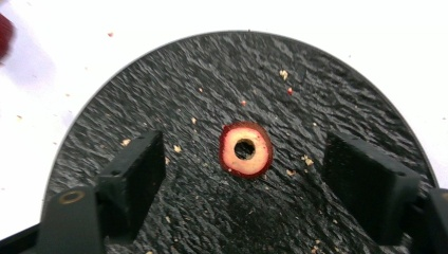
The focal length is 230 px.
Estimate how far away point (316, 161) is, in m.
0.13
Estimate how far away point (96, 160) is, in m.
0.14
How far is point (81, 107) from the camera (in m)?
0.17
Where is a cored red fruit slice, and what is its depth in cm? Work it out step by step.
Location: (246, 151)
Opposite edges: (245, 122), (245, 177)
Apparent size = 177 - 122 = 55 px
Physical size ≈ 3.0 cm
Depth = focal length * physical size / apparent size = 230 * 3.0 / 55 = 12.5 cm
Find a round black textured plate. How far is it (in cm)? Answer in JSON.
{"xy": [220, 214], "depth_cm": 13.2}
